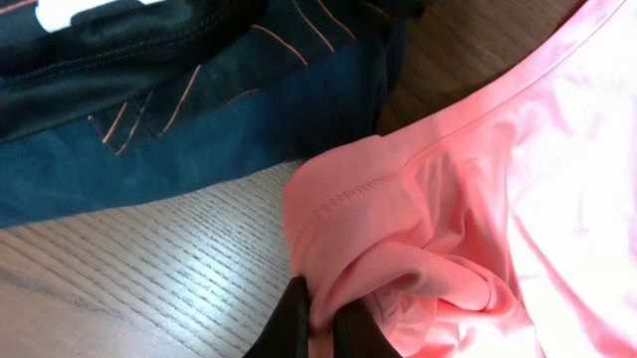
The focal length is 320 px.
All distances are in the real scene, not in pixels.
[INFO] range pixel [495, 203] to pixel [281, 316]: 159 mm
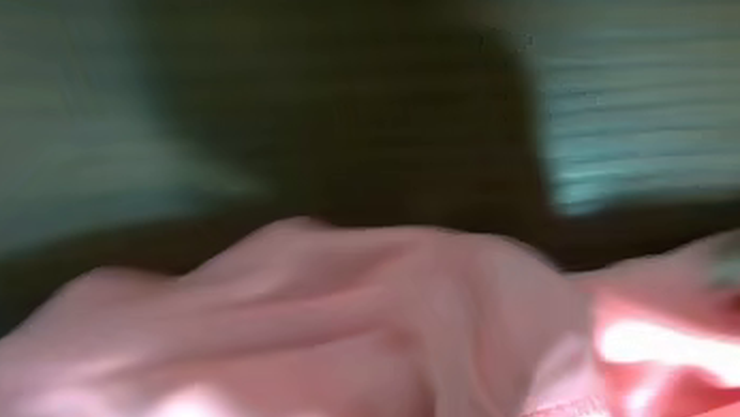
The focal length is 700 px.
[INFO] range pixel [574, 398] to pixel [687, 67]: 49 mm
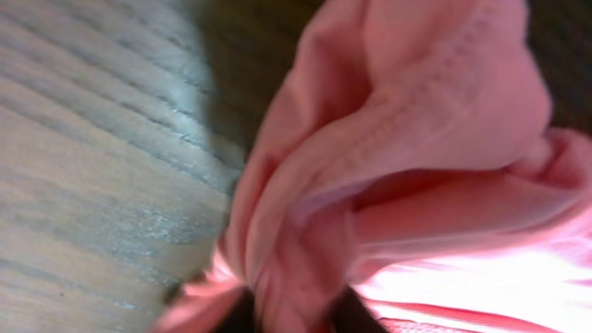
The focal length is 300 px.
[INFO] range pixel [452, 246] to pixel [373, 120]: 43 mm
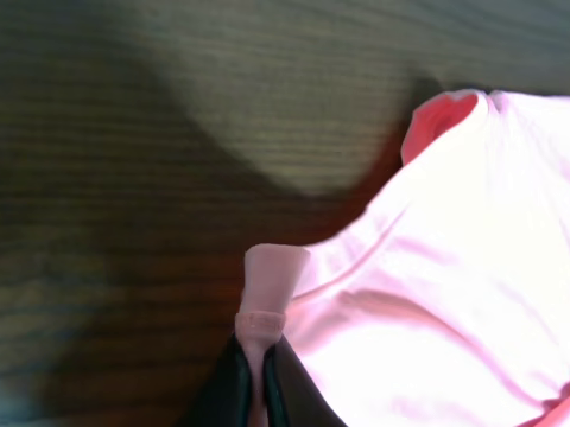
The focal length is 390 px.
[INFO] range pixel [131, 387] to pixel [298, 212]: 108 mm
